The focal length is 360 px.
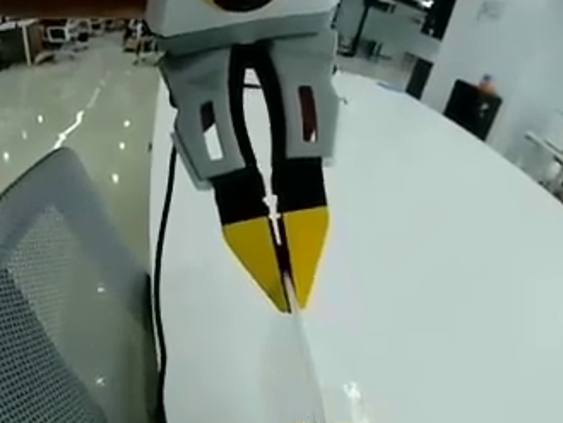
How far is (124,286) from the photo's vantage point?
334 mm

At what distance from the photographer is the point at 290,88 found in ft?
0.505

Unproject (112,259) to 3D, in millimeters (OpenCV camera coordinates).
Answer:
(-171, 44, 334)

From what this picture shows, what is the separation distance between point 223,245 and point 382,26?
554.2 cm

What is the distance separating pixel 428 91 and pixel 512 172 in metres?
1.785

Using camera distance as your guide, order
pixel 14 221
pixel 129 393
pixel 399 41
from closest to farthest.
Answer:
pixel 14 221 → pixel 129 393 → pixel 399 41

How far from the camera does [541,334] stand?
0.396 metres

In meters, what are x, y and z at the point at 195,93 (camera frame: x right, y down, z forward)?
(-0.039, -0.053, 0.154)

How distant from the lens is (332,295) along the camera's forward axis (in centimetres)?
39.5

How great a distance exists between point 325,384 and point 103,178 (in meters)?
2.174

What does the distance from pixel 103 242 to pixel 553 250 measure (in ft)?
2.744

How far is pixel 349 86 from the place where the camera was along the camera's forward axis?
1.444m

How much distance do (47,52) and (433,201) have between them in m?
5.678

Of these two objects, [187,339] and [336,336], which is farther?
[336,336]

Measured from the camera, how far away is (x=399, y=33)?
15.302 ft

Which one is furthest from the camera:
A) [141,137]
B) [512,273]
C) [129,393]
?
[141,137]

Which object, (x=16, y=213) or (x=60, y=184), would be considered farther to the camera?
(x=60, y=184)

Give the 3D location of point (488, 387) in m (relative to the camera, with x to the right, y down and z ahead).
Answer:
(0.223, 0.188, 0.311)

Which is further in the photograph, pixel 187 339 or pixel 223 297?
pixel 223 297

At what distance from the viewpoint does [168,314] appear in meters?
0.328

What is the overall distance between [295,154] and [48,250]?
0.720 feet

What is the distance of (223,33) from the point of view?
0.139 m

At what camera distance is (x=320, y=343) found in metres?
0.333
